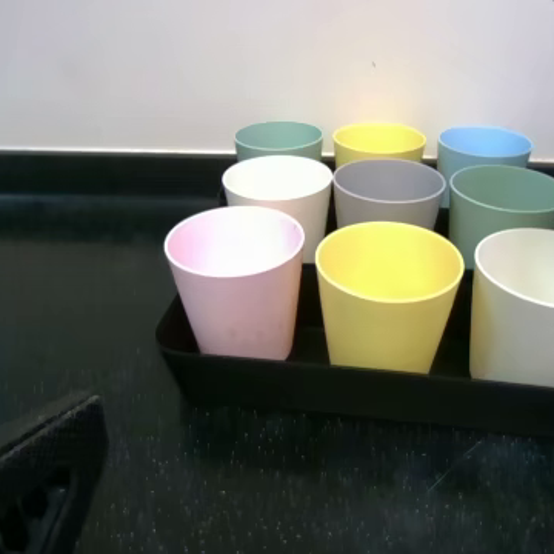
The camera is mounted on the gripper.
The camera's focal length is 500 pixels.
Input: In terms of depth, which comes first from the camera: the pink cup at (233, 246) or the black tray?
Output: The black tray
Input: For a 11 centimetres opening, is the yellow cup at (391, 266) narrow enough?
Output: Yep
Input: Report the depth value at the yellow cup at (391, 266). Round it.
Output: 32 centimetres
